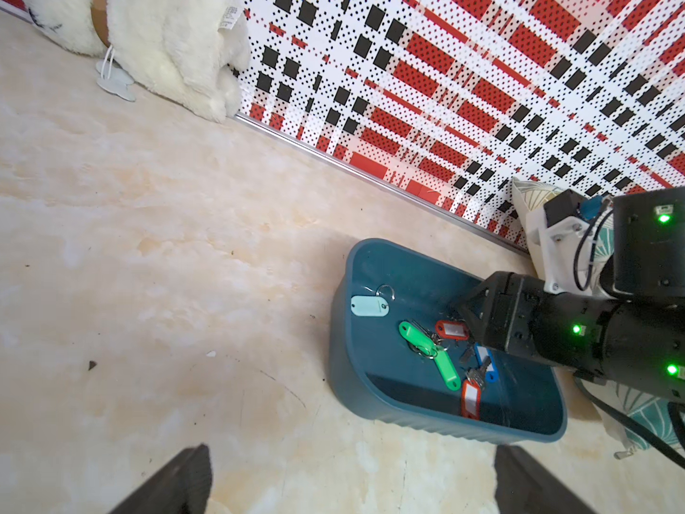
- the green-tagged key at x=413, y=335 horizontal side vs hand: right
- end effector tip to the dark teal storage box at x=419, y=278 distance (mm): 290
- the green-tagged key at x=413, y=335 approach depth from the jaw tips (mm): 231
